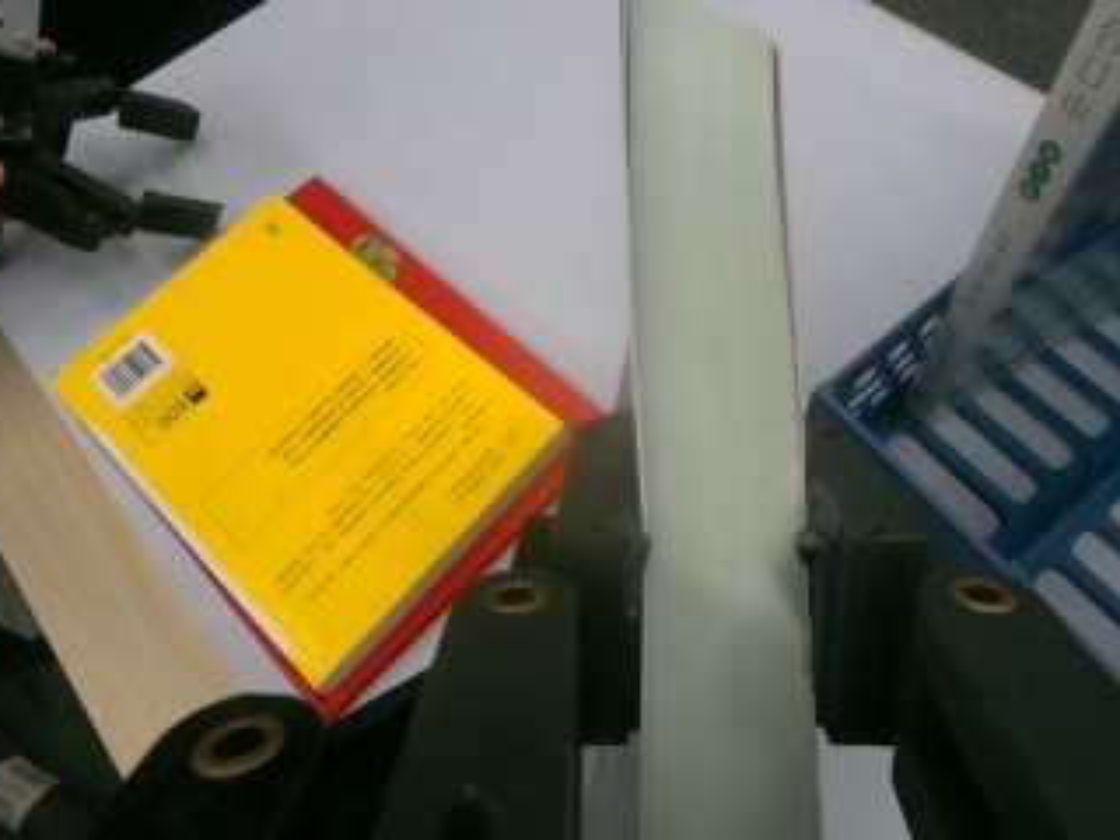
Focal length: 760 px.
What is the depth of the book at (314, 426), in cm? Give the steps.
Physical span ≈ 14.3 cm
Opposite edges: (193, 548), (425, 316)
Apparent span = √((425 − 193)² + (548 − 316)²) = 328 px
Distance = focal length × physical span ÷ apparent span = 760 × 14.3 ÷ 328 = 33.1 cm
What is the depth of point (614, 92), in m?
0.45
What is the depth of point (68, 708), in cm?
44.4
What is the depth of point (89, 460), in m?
0.38
